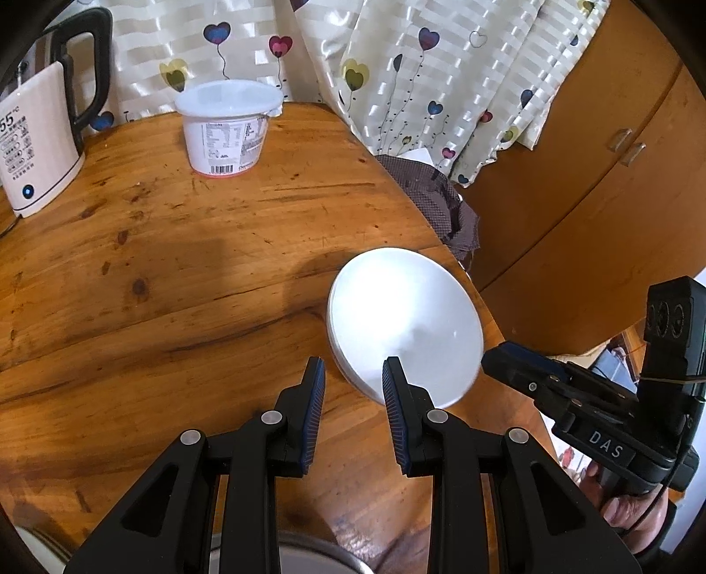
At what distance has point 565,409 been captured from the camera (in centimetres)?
9.2

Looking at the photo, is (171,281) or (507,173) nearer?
(171,281)

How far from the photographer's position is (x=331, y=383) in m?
0.191

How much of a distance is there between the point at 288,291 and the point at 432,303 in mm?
114

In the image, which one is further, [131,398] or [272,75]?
[272,75]

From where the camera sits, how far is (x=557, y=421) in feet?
0.309

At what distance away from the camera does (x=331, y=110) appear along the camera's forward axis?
43.3cm

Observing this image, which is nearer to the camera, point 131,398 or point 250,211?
point 131,398

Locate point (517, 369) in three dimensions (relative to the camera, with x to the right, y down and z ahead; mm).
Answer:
(98, 43, 133)

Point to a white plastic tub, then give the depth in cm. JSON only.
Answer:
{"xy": [227, 128], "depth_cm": 20.2}

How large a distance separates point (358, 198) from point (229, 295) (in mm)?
188

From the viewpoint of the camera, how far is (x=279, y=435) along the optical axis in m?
0.075

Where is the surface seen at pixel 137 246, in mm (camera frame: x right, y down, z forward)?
(-193, -45, 187)

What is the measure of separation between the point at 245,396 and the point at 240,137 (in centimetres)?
23.5

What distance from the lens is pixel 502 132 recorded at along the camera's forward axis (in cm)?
58.5

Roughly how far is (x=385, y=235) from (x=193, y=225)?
19.8 centimetres

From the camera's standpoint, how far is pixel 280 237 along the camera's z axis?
0.793 feet

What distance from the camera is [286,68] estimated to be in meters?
0.374
